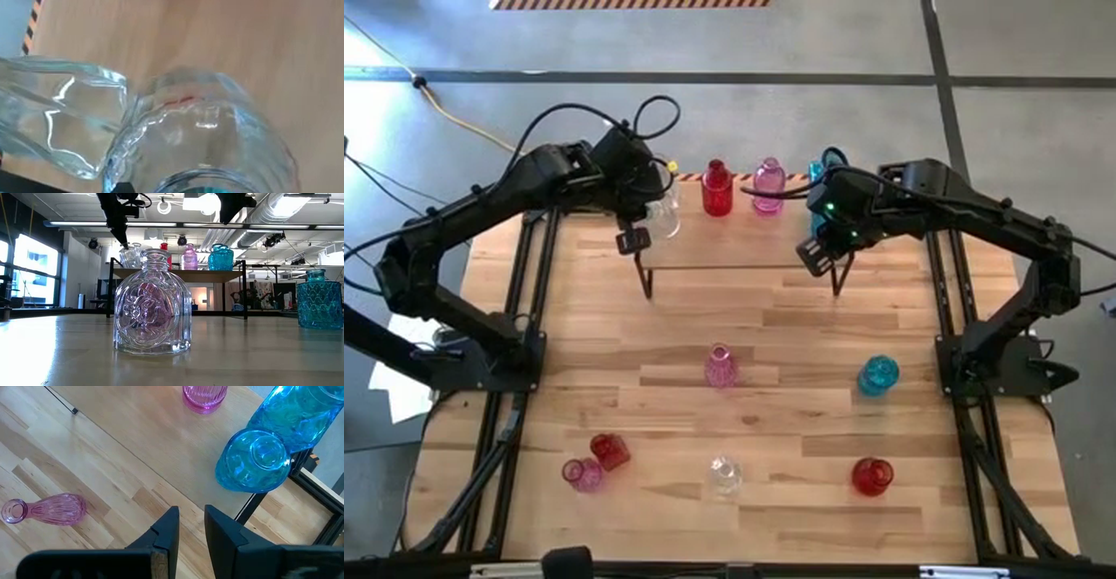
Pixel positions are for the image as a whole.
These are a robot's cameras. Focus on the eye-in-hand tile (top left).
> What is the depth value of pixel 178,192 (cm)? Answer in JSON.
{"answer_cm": 9.8}
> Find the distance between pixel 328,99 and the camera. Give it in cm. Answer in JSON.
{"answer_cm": 18.4}
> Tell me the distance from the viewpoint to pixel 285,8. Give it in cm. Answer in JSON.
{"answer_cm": 19.5}
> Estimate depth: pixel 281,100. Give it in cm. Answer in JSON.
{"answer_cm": 18.8}
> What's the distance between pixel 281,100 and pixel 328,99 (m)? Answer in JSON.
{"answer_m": 0.020}
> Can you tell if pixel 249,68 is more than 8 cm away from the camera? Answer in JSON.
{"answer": true}
